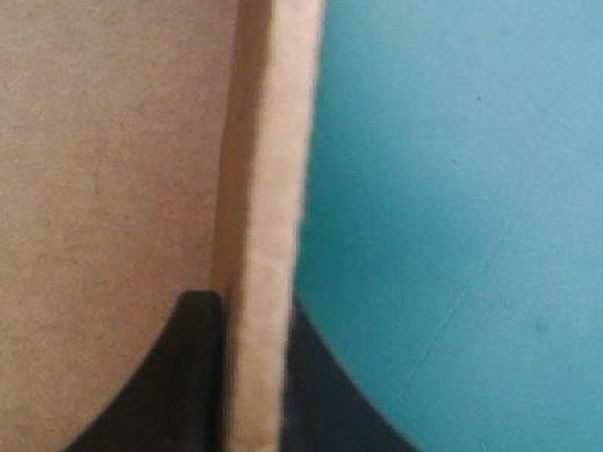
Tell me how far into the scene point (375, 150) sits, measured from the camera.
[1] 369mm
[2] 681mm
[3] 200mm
[3]

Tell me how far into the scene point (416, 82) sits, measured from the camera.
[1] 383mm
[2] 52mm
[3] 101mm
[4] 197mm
[4]

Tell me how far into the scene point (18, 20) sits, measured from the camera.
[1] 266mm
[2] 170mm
[2]

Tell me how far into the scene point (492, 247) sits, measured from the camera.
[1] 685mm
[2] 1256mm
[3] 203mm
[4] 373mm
[3]

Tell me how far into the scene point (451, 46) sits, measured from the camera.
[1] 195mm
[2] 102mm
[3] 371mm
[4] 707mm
[1]

